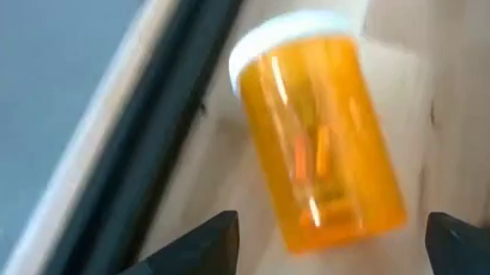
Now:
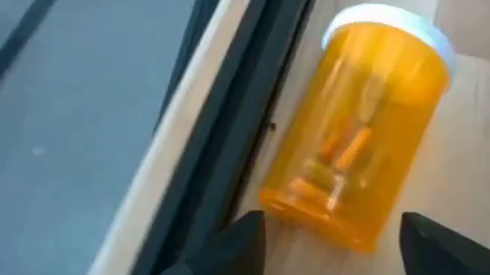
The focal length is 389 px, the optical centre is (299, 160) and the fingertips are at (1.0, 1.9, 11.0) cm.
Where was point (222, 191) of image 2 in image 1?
[145, 180]
